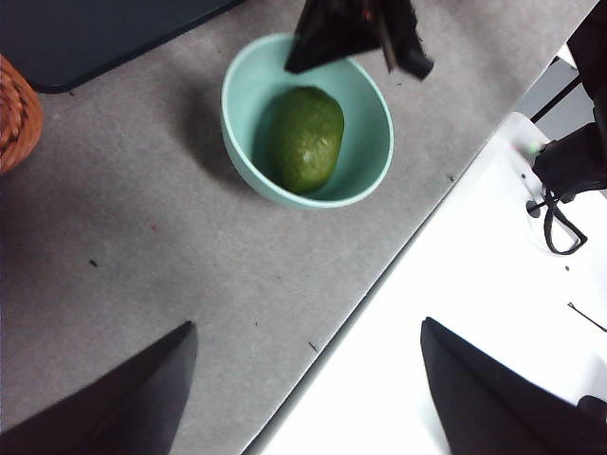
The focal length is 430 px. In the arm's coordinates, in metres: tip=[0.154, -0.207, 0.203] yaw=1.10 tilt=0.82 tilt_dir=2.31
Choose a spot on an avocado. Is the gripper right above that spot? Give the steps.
Avocado: at (306, 138)
Spot straight below the gripper: (213, 376)
Gap right in the image ≈ 0.044 m
Gap up in the image ≈ 0.157 m
Image right, in the arm's axes = (cos(yaw), sin(yaw)) = (cos(1.10), sin(1.10)) = (0.454, 0.891)
Image up, in the arm's axes = (-sin(yaw), cos(yaw)) = (-0.891, 0.454)
Move = gap right · image right + gap up · image up = 0.044 · (0.454, 0.891) + 0.157 · (-0.891, 0.454) = (-0.120, 0.110) m
Goal = tip + move = (0.154, -0.207) + (-0.120, 0.110) = (0.034, -0.097) m
Length of the move = √((-0.120)² + 0.110²) = 0.163 m
Lined up (within 0.02 m)? 0.163 ≥ 0.02, so no
